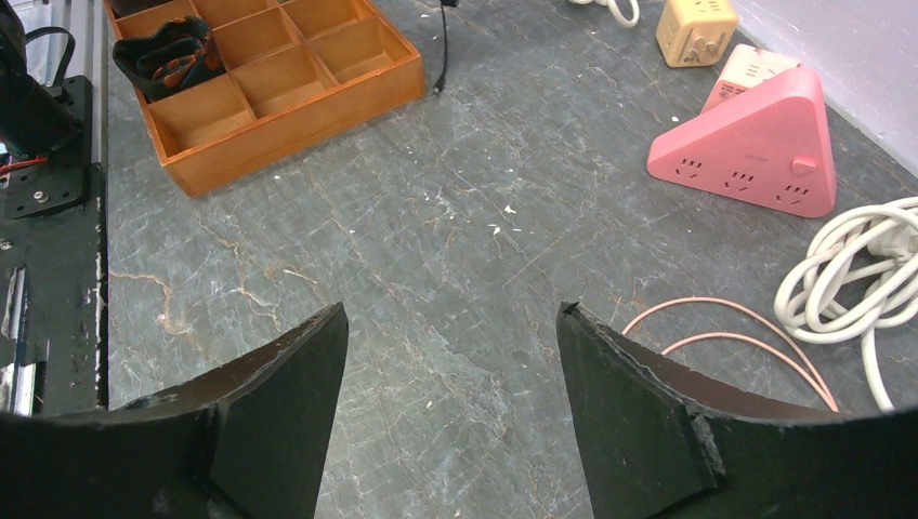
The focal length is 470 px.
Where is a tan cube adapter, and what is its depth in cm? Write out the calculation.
Pixel: (696, 27)
Endpoints: (656, 34), (732, 34)
Span in pixels = 732 − 656 = 76 px
Physical span ≈ 7.5 cm
Depth = focal length × physical span ÷ span in pixels = 470 × 7.5 ÷ 76 = 46.4 cm
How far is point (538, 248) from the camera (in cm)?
39.8
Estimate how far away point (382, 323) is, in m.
0.37
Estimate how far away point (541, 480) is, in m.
0.31
